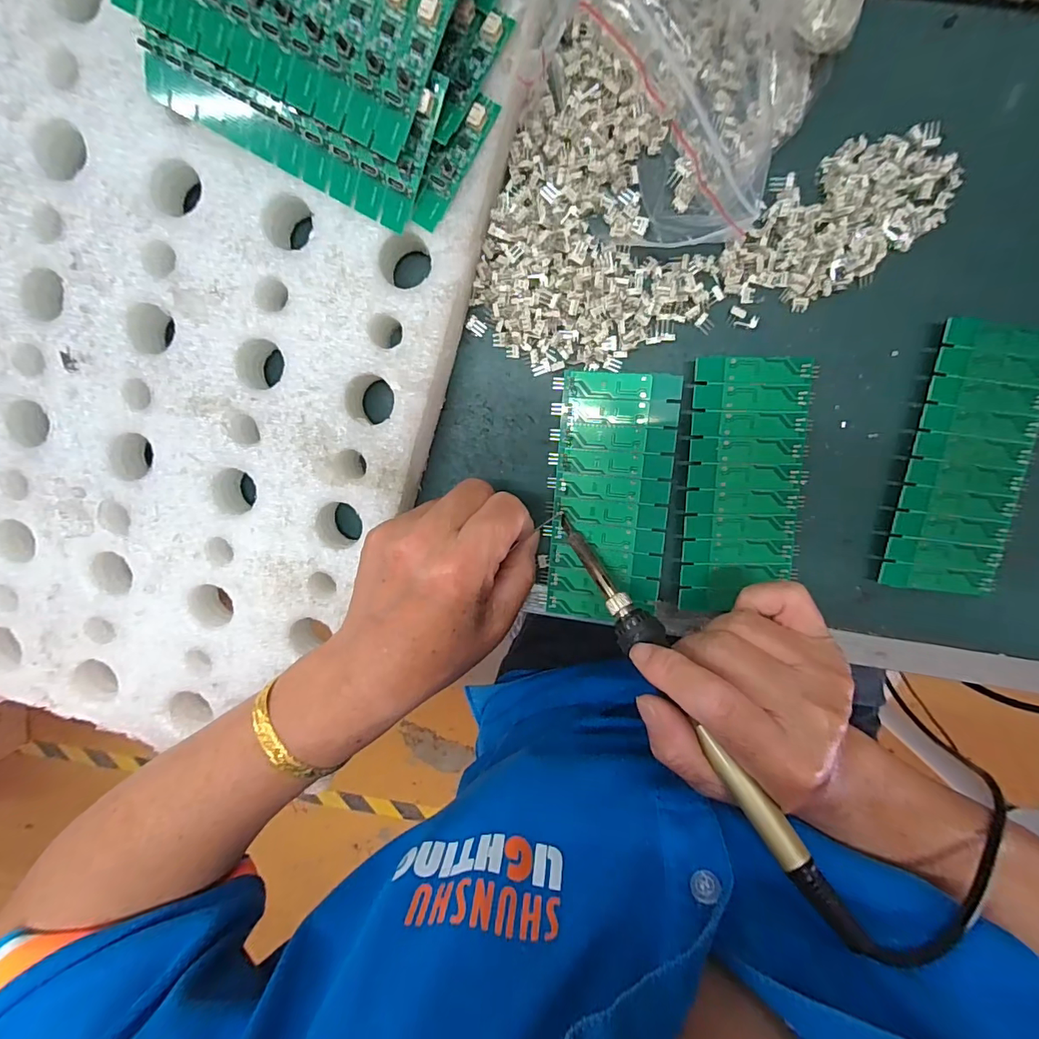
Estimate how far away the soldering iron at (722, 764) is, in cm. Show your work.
Opposite edges: (562, 526), (871, 955)
Physical size parallel to the image plane ≈ 24.7 cm
Size in the image = √((871 - 562)² + (955 - 526)²) = 529 px
Focal length ≈ 470 px
Distance = focal length × physical size / size in the image = 470 × 24.7 / 529 = 21.9 cm
